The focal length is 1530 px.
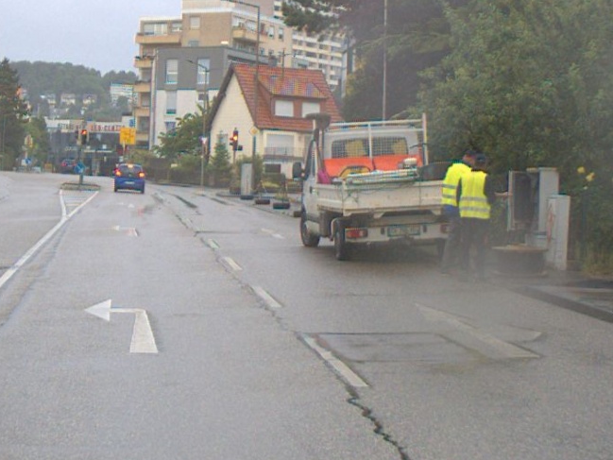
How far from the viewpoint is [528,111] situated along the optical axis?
975 inches

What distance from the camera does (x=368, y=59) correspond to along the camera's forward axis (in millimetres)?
45871

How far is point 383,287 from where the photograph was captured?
19841mm

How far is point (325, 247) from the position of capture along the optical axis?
93.1 feet

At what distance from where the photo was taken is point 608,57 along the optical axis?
81.1ft

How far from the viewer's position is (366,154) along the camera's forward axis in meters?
27.6

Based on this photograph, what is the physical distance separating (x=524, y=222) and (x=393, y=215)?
6.81 ft

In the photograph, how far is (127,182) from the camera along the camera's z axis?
79.0 meters

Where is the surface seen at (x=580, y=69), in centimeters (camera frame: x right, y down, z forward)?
(449, -253, 2549)

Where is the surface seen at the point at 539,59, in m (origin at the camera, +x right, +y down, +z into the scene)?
(3.81, -2.68, 25.39)

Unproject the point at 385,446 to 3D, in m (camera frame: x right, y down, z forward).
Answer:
(0.44, 1.16, 8.73)

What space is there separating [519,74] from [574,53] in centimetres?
104

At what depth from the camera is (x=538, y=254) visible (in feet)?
72.2

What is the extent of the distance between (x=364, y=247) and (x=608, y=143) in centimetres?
424

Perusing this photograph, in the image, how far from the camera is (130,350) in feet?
42.0
